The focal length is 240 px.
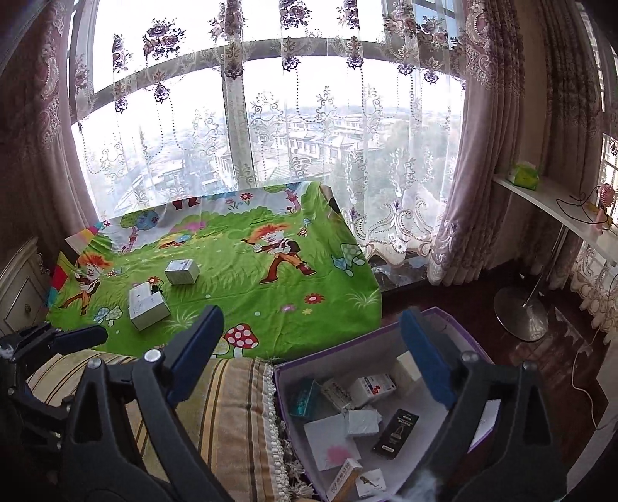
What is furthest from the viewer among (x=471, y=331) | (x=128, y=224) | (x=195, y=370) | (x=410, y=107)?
(x=471, y=331)

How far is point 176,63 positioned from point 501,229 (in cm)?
166.5

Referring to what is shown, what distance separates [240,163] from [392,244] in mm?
787

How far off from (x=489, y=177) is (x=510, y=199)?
32.1cm

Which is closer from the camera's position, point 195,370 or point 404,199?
point 195,370

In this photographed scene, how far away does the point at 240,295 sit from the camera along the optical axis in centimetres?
44.7

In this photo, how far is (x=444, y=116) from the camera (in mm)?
808

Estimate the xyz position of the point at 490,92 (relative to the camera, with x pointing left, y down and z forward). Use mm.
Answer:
(-662, -550, 566)

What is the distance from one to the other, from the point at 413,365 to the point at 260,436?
0.803 ft

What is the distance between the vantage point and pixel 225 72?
0.584 m

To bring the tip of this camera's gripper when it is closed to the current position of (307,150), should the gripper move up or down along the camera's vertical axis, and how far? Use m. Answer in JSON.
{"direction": "up", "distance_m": 0.359}

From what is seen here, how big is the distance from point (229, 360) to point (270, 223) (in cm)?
47.4

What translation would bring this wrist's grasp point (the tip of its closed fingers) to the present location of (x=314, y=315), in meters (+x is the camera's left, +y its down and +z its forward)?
(-0.002, 0.094, 0.269)

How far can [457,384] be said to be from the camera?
0.060 meters

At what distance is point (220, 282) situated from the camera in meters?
0.484

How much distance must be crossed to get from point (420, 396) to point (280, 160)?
2.679 feet

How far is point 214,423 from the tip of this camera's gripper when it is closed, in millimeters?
169

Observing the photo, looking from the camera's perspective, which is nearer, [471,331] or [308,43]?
[308,43]

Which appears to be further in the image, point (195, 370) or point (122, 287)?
point (122, 287)

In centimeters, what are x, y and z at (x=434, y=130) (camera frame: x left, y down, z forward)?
(-51.4, -46.2, 83.4)

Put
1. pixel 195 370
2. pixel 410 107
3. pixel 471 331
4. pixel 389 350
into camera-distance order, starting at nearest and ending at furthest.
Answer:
pixel 195 370
pixel 389 350
pixel 410 107
pixel 471 331

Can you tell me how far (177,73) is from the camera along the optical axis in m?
0.538

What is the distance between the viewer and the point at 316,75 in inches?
26.09

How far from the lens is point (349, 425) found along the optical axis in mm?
258

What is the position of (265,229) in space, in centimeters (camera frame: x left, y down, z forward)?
(13.7, -2.9, 67.4)

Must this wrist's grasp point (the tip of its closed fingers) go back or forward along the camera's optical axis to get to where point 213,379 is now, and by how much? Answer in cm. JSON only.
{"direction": "forward", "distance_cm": 9.6}

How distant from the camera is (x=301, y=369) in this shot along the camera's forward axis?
32.5 cm
